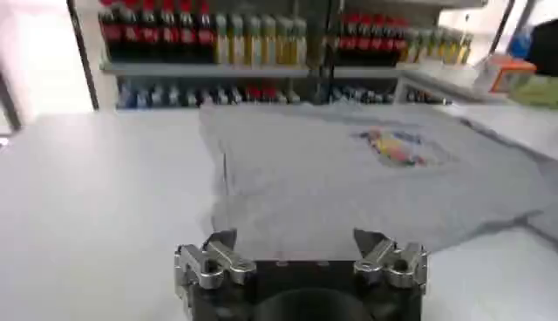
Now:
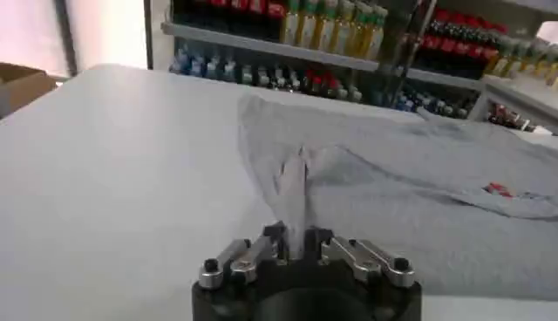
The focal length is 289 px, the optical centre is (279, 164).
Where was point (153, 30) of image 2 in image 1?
[92, 73]
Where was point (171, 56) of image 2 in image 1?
[115, 94]
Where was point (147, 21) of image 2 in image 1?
[86, 67]
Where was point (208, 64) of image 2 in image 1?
[153, 96]
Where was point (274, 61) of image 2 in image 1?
[215, 83]
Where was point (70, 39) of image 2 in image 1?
[8, 95]
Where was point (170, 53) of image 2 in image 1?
[114, 92]
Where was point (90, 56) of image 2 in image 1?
[31, 109]
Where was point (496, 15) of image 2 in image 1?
[399, 12]
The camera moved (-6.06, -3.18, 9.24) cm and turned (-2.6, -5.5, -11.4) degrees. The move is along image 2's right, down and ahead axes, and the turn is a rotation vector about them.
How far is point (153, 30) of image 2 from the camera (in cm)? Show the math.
Same point in image 1: (92, 73)
Lens distortion: small
Without the rotation = (92, 73) rotated by (2.6, 5.5, 11.4) degrees = (148, 32)
Parallax in x = 148 - 153 = -5 px, too small to triangulate
Depth by eye ≈ 105.4 cm
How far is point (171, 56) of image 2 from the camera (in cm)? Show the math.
Same point in image 1: (115, 94)
Lens distortion: small
Without the rotation = (115, 94) rotated by (2.6, 5.5, 11.4) degrees = (165, 56)
Parallax in x = 165 - 171 = -6 px, too small to triangulate
Depth by eye ≈ 118.8 cm
